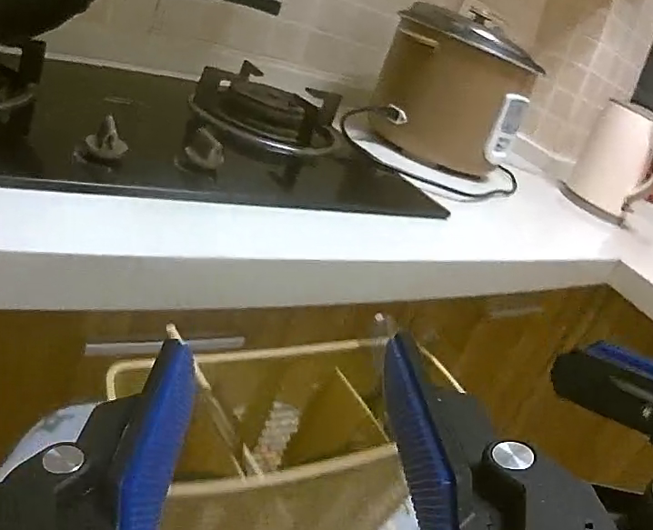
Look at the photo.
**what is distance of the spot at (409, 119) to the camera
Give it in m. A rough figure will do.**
0.88 metres

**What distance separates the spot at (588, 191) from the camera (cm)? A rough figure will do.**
109 centimetres

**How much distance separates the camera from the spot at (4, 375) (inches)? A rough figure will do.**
15 inches

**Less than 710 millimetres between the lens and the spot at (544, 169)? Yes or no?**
no

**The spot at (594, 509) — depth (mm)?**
70 millimetres

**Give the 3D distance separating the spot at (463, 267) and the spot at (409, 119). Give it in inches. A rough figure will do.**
14 inches

